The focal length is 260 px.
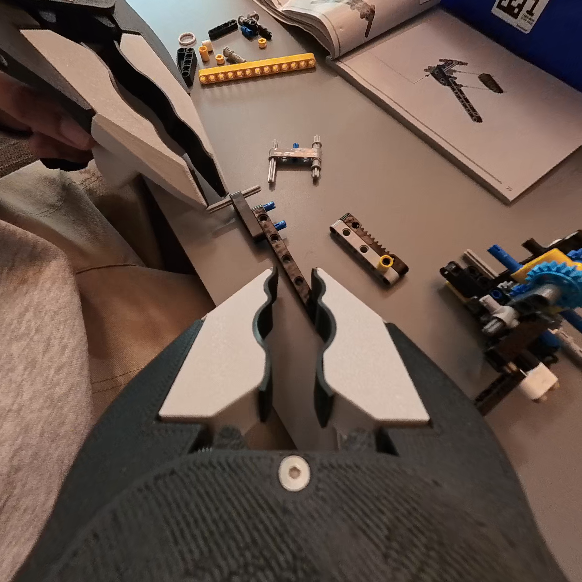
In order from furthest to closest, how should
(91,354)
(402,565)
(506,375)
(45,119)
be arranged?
(91,354)
(45,119)
(506,375)
(402,565)

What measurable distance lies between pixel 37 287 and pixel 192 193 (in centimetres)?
10.0

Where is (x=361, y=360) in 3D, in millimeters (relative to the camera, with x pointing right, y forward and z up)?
(21, 78, -21)

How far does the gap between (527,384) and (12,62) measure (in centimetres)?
25.5

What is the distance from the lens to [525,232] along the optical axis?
17.1 centimetres

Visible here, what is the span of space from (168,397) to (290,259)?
11.4 cm

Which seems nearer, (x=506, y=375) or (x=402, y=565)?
(x=402, y=565)

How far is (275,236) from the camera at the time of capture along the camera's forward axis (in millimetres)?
170

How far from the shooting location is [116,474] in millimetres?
54

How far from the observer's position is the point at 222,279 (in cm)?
17.0

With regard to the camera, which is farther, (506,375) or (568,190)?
(568,190)

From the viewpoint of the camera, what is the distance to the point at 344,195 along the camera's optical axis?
7.40 inches

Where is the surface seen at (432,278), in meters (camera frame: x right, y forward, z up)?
(0.090, 0.164, 0.008)

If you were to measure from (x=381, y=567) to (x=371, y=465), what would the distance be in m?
0.01

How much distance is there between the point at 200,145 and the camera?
162 millimetres

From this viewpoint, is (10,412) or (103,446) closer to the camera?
(103,446)

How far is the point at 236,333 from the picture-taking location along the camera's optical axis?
0.290ft

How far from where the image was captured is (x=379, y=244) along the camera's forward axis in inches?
6.84

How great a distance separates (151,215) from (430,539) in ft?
0.92

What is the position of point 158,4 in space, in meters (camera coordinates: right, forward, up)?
(-0.139, 0.277, 0.301)

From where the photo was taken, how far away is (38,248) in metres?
0.15

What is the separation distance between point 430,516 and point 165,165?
17.6 cm

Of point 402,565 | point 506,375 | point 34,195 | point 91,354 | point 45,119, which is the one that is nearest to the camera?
point 402,565
